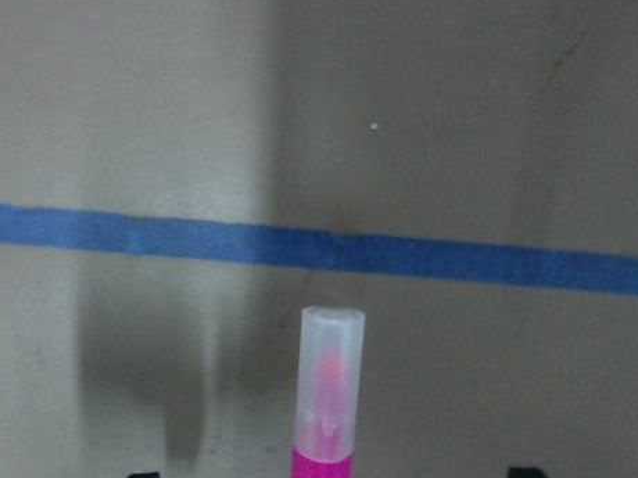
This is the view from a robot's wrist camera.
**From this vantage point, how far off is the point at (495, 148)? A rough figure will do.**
16 cm

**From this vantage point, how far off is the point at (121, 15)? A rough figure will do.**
15 cm

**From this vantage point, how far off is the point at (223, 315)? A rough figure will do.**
17 cm

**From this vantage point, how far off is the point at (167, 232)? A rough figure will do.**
16 cm

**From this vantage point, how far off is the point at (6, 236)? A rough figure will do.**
16 cm

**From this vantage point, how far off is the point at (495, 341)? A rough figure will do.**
17 cm

